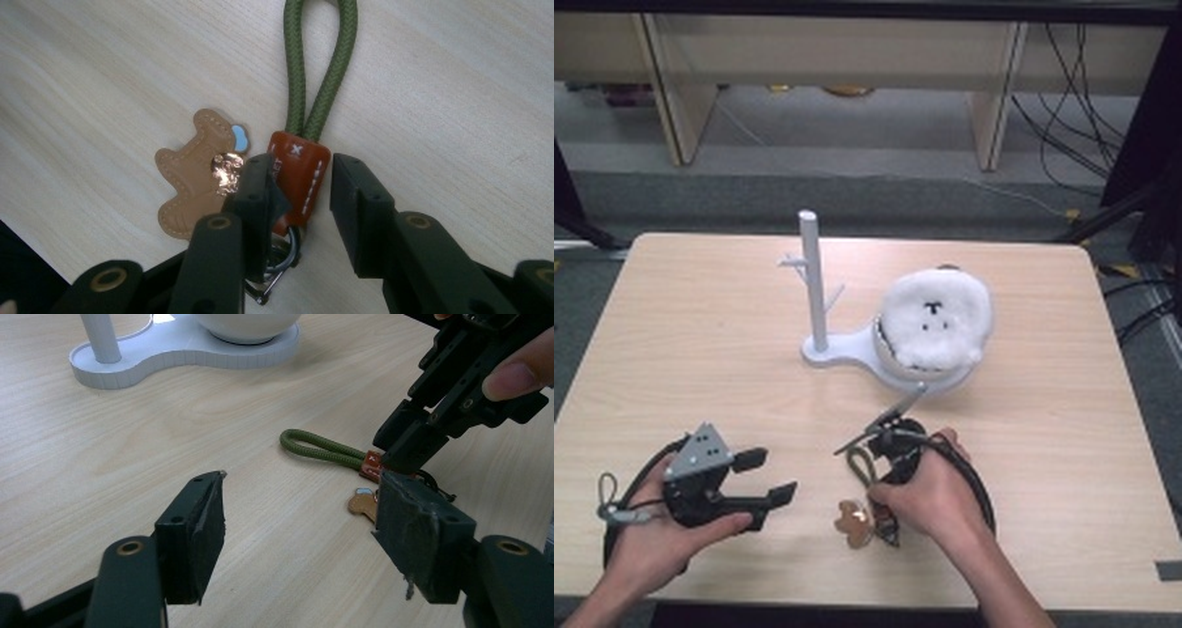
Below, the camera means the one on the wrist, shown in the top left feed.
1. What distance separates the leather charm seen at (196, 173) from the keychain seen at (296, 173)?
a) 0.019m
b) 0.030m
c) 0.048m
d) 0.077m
c) 0.048m
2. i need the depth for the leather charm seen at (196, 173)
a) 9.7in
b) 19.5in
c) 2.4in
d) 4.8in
d) 4.8in
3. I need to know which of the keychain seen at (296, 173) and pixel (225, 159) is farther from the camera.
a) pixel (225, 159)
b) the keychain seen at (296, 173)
a) pixel (225, 159)
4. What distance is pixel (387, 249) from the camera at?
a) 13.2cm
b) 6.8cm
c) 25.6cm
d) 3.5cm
b) 6.8cm
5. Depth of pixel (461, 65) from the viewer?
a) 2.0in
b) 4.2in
b) 4.2in
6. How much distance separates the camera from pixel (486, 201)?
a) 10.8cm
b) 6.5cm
a) 10.8cm
